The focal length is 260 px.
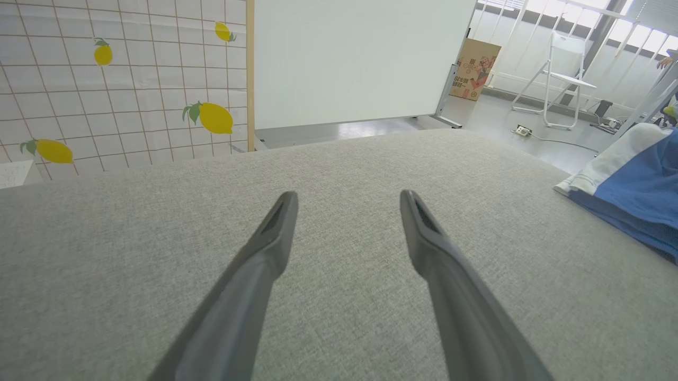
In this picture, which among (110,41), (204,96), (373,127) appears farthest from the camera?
(373,127)

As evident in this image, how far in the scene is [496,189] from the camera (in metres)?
0.266

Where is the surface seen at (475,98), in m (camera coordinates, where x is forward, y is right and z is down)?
(2.516, 1.376, -0.806)

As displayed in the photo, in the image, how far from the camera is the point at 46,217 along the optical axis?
0.145m

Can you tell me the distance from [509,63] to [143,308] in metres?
3.885

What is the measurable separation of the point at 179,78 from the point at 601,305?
74.8 centimetres

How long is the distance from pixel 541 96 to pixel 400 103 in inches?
106.21

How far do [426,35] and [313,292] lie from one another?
1313 millimetres

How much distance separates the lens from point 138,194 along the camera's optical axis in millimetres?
177

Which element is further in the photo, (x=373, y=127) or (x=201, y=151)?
(x=373, y=127)

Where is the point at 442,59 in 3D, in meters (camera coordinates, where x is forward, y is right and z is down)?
(1.300, 0.540, -0.615)

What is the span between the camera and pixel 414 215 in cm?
8.7

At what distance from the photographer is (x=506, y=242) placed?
0.626 feet

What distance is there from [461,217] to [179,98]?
0.653 m

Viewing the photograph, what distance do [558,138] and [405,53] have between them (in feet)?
5.487

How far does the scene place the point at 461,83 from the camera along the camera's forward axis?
244.2 cm

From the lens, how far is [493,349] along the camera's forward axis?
5.1cm

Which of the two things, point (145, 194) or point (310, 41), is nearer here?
point (145, 194)

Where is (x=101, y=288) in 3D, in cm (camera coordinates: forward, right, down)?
(11.4, -10.8, 5.0)

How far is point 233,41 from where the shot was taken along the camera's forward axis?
0.602 metres

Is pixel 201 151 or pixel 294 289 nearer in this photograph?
pixel 294 289

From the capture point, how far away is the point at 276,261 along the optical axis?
0.256 ft

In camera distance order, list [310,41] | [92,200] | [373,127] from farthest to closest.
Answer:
[373,127] > [310,41] > [92,200]
